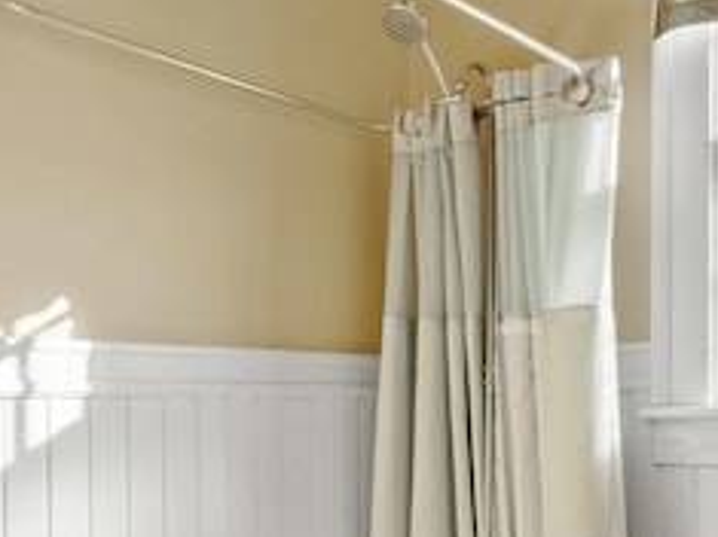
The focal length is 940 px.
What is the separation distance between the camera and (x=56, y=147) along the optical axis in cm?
185

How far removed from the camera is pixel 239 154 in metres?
2.15

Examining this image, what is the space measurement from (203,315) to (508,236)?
68 cm

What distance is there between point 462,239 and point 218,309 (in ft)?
1.83

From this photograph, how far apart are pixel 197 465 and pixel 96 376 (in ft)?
0.97

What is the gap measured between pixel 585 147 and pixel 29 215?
3.59 ft

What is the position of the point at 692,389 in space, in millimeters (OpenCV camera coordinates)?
(699, 254, 1906)

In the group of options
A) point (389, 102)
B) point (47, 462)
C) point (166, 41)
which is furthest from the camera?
point (389, 102)

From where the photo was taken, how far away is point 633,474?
1.95 m

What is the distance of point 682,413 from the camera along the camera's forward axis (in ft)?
6.10

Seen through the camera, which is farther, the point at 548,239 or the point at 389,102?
the point at 389,102

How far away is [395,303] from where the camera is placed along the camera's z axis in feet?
7.27

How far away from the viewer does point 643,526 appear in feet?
6.30

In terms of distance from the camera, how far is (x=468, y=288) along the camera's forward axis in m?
2.09

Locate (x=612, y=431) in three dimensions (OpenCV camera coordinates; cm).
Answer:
(52, 33, 186)

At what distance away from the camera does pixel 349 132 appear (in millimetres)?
2408

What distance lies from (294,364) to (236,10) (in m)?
0.79

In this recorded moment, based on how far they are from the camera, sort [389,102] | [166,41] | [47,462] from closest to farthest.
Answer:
[47,462], [166,41], [389,102]

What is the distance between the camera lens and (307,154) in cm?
230

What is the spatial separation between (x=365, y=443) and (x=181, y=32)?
1014 mm

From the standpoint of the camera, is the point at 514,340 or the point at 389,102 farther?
the point at 389,102

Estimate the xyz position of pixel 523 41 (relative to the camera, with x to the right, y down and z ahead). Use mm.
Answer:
(330, -438, 1912)
